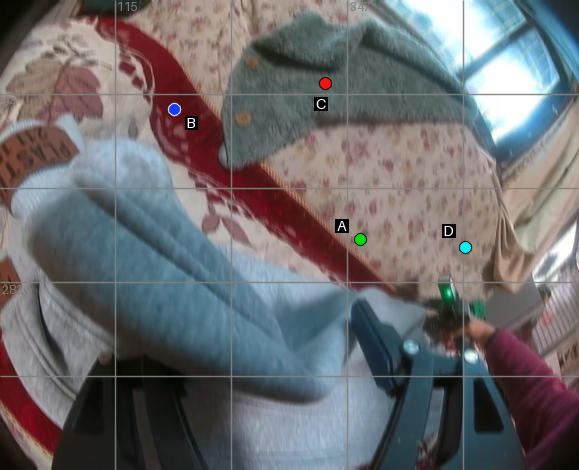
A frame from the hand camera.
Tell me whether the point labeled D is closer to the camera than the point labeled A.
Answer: no
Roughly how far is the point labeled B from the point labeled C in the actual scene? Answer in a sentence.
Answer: Taking depth into account, the point labeled B and the point labeled C are 0.270 m apart.
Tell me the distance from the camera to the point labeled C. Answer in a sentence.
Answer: The camera sees the point labeled C at a depth of 0.325 m.
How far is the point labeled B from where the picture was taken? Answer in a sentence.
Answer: Measured from the camera, the point labeled B is 0.287 m away.
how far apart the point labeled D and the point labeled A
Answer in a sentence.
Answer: The point labeled D and the point labeled A sit about 0.469 m from each other.
